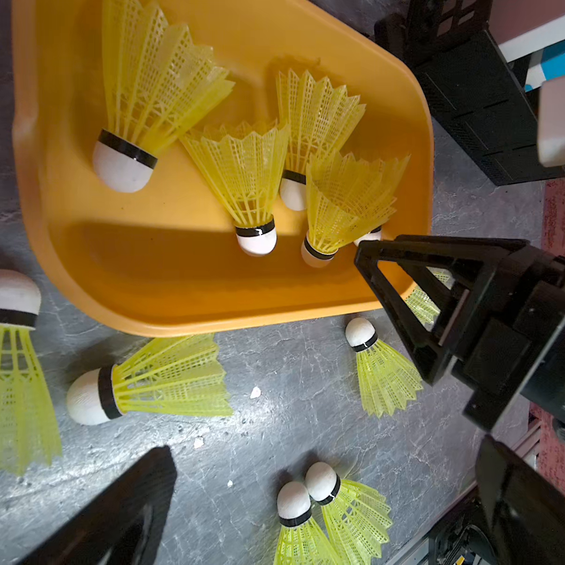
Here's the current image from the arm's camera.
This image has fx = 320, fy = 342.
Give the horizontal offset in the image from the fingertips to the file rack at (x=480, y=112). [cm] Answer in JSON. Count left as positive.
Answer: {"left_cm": -16.4}
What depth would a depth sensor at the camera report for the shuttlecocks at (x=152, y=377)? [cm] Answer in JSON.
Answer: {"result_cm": 16.5}
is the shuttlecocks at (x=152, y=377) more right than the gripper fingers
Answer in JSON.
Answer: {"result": false}
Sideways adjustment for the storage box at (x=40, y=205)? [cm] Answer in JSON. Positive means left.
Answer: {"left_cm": 10.0}
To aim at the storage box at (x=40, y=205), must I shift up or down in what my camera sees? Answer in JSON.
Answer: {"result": "up"}
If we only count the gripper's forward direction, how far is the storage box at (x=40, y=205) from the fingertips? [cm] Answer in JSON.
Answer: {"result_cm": 4.7}
